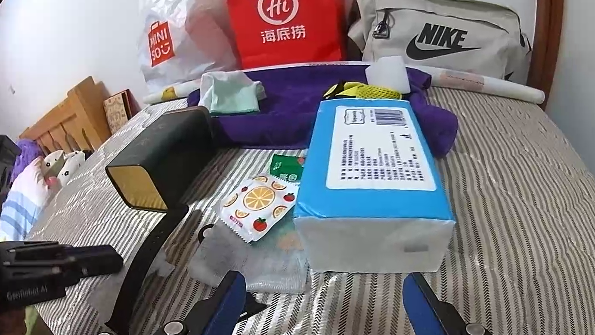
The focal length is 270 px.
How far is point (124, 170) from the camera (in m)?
0.205
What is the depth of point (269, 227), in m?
0.196
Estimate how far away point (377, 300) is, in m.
0.160
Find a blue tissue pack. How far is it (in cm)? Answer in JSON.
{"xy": [373, 209], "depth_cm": 13.5}
